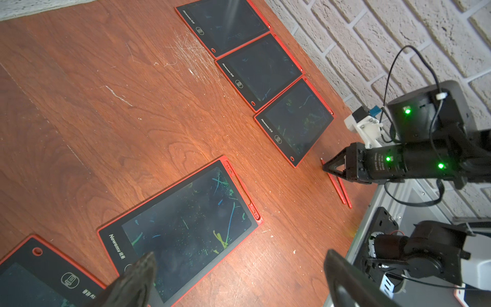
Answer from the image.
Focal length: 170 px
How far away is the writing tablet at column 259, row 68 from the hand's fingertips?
The distance separating the writing tablet at column 259, row 68 from the fingertips is 41.9 cm.
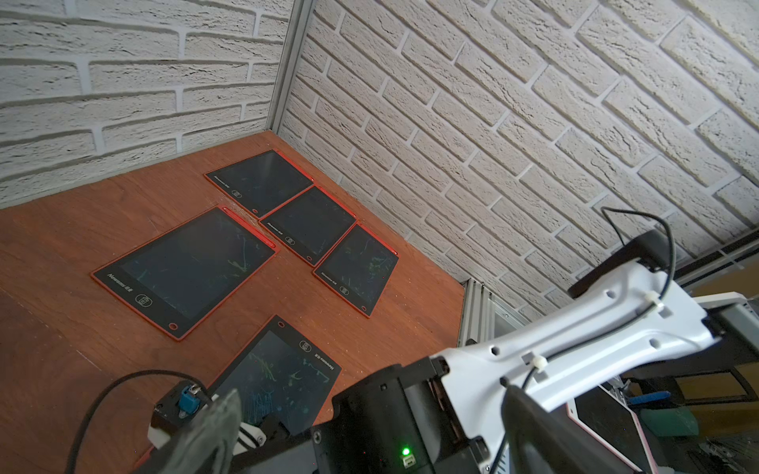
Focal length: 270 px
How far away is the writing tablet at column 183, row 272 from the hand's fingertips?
The distance separating the writing tablet at column 183, row 272 from the fingertips is 42.9 cm.
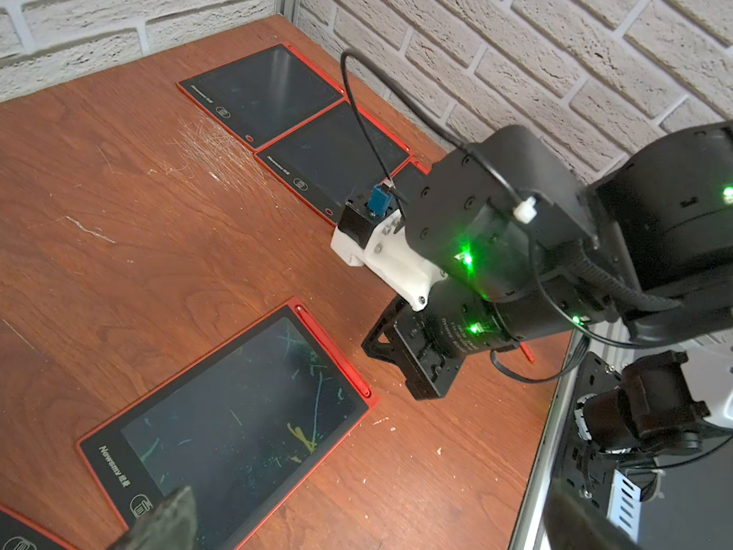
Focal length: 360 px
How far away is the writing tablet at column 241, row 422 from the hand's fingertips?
The distance separating the writing tablet at column 241, row 422 from the fingertips is 26.7 cm.
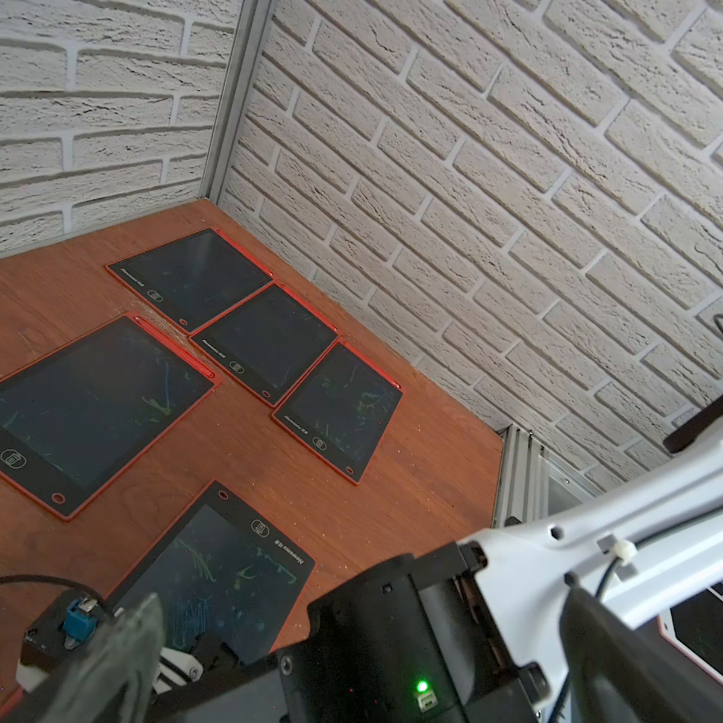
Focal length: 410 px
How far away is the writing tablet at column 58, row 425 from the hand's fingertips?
The distance separating the writing tablet at column 58, row 425 from the fingertips is 42.4 cm.
